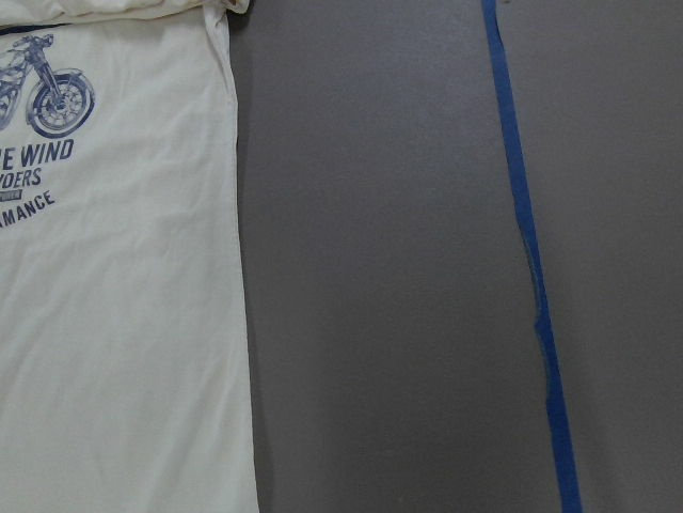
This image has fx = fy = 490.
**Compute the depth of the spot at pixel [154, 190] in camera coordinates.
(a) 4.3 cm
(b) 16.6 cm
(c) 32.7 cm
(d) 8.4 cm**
(c) 32.7 cm

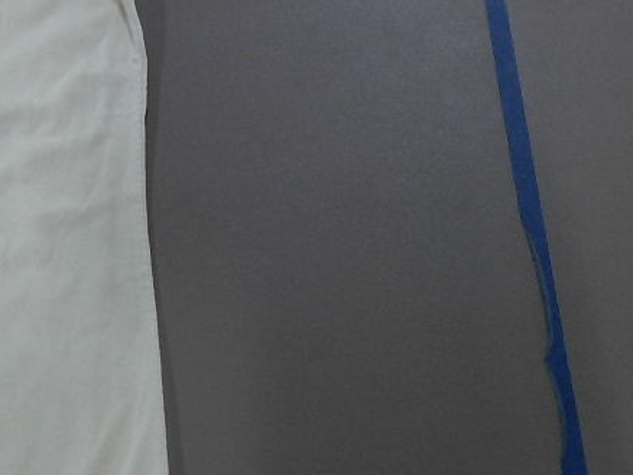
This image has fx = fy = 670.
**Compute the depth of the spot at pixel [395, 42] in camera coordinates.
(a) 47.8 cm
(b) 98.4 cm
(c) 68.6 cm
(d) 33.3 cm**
(d) 33.3 cm

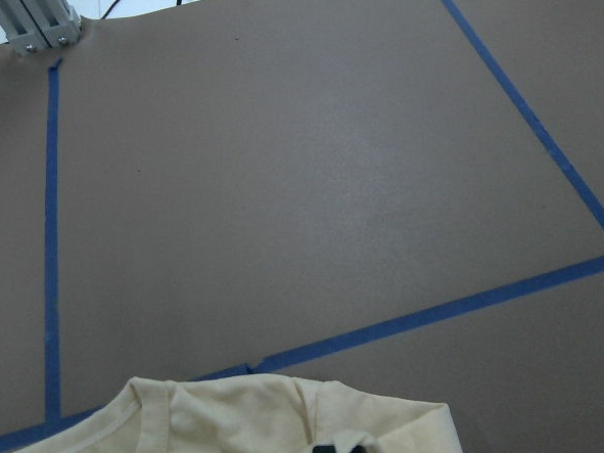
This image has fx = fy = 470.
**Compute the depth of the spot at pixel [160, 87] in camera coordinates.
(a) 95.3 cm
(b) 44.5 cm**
(b) 44.5 cm

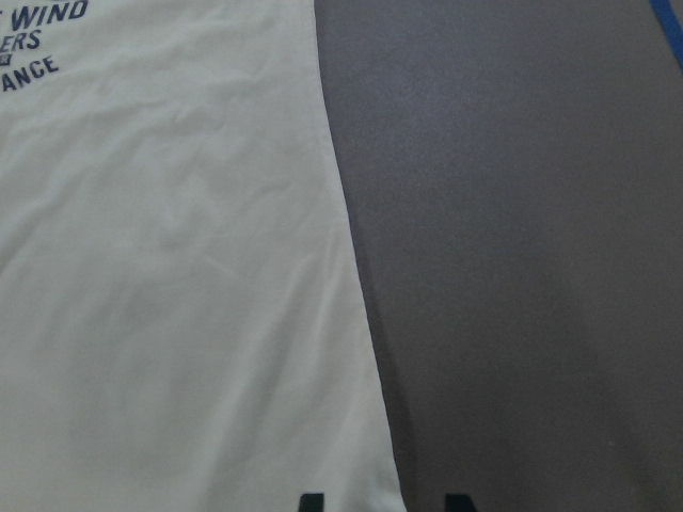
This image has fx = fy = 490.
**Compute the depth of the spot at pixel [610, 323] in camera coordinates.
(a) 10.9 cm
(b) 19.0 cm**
(b) 19.0 cm

